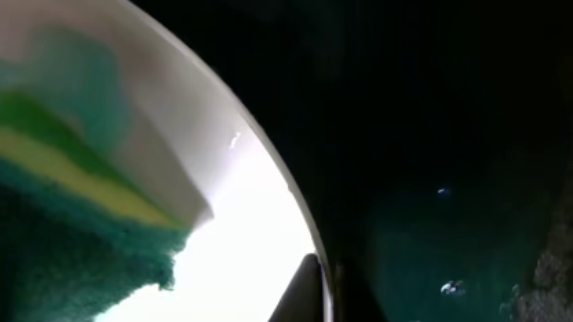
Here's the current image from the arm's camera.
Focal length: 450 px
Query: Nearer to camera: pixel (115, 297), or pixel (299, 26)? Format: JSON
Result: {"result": "pixel (299, 26)"}
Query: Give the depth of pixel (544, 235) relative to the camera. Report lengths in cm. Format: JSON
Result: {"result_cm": 10.6}
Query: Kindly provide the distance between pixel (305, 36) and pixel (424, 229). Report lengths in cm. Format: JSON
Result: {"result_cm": 5.6}
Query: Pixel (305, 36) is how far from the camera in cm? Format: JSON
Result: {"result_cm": 10.1}
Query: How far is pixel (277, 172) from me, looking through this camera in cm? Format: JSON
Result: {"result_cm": 10.9}
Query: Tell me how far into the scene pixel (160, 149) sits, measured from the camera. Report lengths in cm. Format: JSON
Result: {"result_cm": 11.6}
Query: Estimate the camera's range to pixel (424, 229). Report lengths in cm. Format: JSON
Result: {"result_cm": 11.1}
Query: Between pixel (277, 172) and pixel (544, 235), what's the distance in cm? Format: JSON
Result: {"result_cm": 6.7}
